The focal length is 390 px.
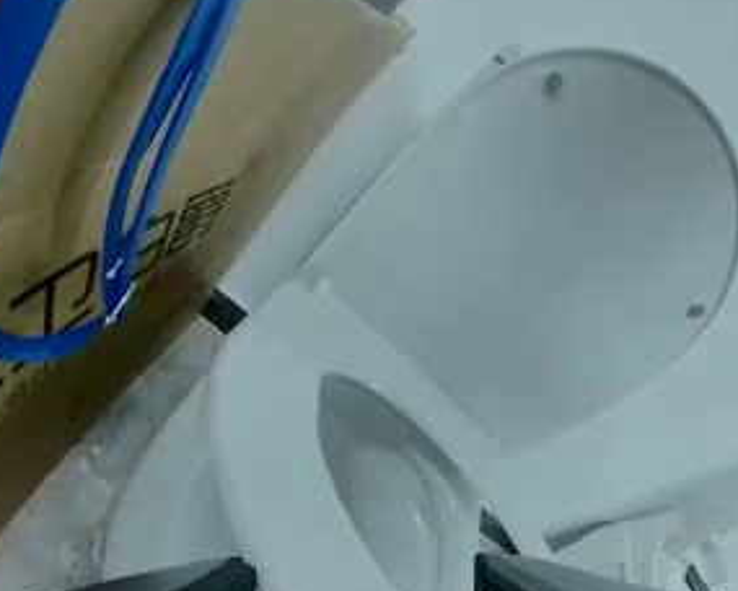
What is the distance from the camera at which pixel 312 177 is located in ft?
2.09

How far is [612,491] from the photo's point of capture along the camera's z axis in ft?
2.63

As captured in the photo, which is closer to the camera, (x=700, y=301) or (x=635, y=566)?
(x=700, y=301)

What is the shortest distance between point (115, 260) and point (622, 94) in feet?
1.30

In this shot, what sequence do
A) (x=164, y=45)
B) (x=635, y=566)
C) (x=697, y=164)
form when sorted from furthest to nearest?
(x=635, y=566), (x=697, y=164), (x=164, y=45)

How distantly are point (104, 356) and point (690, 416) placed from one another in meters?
1.02

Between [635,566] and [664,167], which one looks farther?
[635,566]

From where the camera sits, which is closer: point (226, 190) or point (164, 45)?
point (164, 45)

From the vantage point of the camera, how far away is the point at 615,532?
787mm

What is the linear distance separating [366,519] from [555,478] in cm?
62.2

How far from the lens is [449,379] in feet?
1.47

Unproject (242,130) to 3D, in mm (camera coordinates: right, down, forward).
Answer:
(-103, -138, 315)

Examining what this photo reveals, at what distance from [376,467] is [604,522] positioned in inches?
33.63

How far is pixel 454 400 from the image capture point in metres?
0.46

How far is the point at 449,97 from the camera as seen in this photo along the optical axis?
1.775 ft

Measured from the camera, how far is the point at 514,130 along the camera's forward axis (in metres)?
0.33

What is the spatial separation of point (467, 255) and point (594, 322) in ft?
0.51

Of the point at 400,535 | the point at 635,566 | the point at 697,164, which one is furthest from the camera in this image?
the point at 635,566

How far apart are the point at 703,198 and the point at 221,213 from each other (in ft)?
1.62

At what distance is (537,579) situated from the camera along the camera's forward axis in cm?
6.3

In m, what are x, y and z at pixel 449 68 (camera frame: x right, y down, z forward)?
(0.109, -0.319, 0.522)

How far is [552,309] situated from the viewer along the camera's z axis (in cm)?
38.6

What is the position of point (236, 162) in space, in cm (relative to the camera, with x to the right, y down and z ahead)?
(-12.2, -12.7, 35.7)
